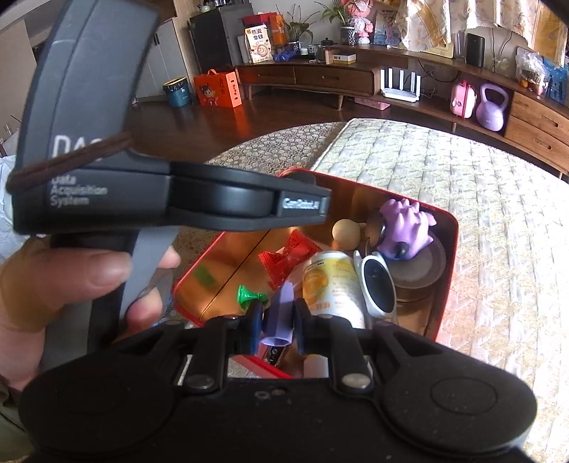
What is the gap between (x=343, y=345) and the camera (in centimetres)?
7.4

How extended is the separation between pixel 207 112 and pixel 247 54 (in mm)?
614

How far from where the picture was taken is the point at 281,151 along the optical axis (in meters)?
0.431

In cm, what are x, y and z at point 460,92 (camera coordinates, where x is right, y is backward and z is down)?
(99.6, -102.2, -82.8)

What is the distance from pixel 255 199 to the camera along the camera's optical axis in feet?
0.280

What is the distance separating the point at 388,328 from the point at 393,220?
0.413 feet

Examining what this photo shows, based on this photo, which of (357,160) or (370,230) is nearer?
(370,230)

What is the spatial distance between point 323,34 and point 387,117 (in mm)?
819

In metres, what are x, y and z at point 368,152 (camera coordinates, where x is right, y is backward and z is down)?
(0.138, -0.377, -0.139)

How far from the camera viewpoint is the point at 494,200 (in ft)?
0.921

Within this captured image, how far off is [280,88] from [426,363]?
7.901 feet

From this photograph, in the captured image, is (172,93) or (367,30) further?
(172,93)

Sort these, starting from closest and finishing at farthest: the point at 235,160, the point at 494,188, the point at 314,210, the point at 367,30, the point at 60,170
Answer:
the point at 60,170 < the point at 314,210 < the point at 494,188 < the point at 235,160 < the point at 367,30

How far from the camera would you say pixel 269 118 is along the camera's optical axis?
1701 mm

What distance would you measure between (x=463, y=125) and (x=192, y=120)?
2.005 m

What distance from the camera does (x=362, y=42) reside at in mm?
1325

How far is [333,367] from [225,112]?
222.5 cm

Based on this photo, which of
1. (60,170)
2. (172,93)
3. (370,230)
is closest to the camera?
(60,170)

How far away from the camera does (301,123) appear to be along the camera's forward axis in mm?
1573

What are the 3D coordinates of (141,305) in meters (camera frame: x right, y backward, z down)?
(-0.066, -0.112, 0.030)

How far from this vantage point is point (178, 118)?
6.913 feet

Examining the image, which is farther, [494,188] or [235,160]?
[235,160]

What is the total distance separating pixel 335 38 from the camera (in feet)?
4.778
